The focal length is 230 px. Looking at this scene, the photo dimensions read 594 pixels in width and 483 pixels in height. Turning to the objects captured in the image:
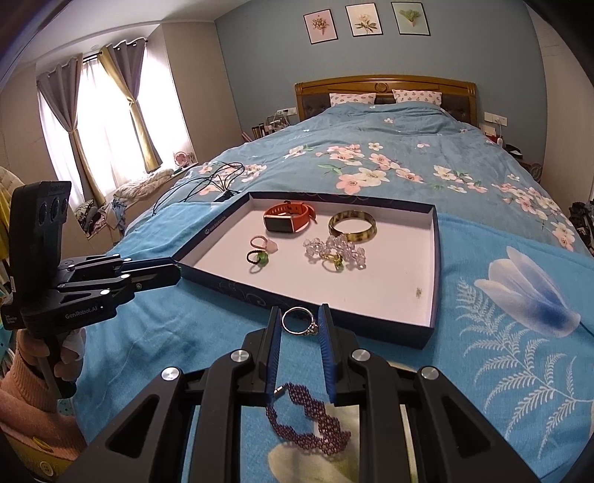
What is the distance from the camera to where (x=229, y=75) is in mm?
2104

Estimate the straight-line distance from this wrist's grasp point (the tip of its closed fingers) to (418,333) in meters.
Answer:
0.087

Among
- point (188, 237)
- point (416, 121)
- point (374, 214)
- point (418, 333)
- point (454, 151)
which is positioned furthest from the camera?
point (416, 121)

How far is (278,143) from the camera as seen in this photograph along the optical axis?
1120mm

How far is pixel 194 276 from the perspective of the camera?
0.252 m

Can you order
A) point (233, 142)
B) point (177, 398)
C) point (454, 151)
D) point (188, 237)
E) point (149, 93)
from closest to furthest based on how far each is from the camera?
point (177, 398) < point (188, 237) < point (454, 151) < point (149, 93) < point (233, 142)

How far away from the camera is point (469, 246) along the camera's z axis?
21.7 cm

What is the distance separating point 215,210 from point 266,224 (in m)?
0.150

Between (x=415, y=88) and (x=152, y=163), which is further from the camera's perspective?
(x=152, y=163)

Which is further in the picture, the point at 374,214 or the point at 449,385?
the point at 374,214

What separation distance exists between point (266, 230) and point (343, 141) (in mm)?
683

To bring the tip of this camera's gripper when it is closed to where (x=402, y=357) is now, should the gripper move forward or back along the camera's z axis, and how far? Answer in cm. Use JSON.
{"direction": "forward", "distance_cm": 2.1}

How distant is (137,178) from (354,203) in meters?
2.519

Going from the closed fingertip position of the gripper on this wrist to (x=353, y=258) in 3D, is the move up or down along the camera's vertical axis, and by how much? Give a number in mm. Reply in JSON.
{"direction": "up", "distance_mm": 35}

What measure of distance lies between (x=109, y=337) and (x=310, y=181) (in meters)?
0.535

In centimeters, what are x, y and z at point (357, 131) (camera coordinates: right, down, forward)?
(29.2, -62.2, 98.2)

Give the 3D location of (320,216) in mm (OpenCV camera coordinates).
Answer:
(32, -59, 326)

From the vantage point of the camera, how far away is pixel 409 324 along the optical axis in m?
0.138

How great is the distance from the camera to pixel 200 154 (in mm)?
2213

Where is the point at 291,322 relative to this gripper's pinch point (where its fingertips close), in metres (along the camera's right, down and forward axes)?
(-0.007, 0.021, 0.067)

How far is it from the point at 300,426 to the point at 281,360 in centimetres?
5.8

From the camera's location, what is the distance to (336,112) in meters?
1.607

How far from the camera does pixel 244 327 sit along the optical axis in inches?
8.01

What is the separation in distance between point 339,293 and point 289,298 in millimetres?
57

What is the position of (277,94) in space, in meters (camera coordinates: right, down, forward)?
(-0.235, -1.833, 2.097)

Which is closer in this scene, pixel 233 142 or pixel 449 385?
pixel 449 385

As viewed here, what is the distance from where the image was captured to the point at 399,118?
1308 millimetres
